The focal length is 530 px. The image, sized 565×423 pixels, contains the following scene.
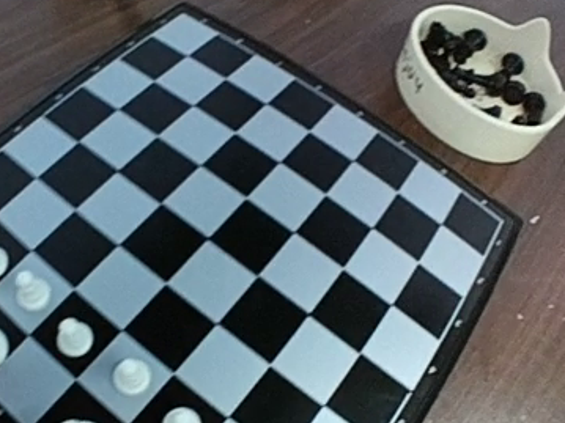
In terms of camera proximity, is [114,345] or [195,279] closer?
[114,345]

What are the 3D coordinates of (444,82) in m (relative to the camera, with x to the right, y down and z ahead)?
(0.108, -0.085, 0.333)

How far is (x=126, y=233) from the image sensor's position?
0.258 m

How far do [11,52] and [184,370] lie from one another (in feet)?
0.851

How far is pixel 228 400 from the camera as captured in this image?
0.226 meters

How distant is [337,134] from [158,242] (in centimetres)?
12.8

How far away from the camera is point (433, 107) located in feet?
1.135

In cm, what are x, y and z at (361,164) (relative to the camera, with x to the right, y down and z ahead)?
(4.6, -2.8, 31.0)

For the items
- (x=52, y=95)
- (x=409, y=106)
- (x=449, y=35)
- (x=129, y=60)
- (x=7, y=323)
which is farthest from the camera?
(x=449, y=35)

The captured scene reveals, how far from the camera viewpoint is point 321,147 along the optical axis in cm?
31.0

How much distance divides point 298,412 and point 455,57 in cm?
29.2

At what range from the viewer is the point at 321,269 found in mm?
269

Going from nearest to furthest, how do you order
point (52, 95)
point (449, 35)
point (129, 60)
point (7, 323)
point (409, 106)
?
point (7, 323) → point (52, 95) → point (129, 60) → point (409, 106) → point (449, 35)

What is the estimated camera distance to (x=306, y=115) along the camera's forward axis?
0.322m

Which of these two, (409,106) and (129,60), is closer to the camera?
(129,60)

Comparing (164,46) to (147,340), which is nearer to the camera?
(147,340)

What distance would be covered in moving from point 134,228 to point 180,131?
0.068 metres

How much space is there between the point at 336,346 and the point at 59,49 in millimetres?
271

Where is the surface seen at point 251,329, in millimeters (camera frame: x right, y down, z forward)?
(-14, 56, 245)

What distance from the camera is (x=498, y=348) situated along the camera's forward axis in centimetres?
28.4

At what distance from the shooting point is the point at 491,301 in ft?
0.982

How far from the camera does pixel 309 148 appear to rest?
1.013ft
